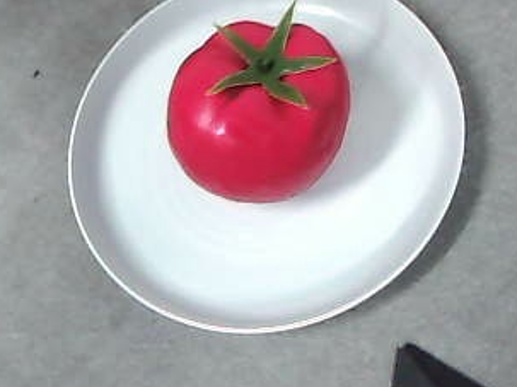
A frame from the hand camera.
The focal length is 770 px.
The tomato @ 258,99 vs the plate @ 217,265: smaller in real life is the tomato.
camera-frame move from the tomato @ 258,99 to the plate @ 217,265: 1.3 cm left, 7.2 cm down and 4.7 cm forward
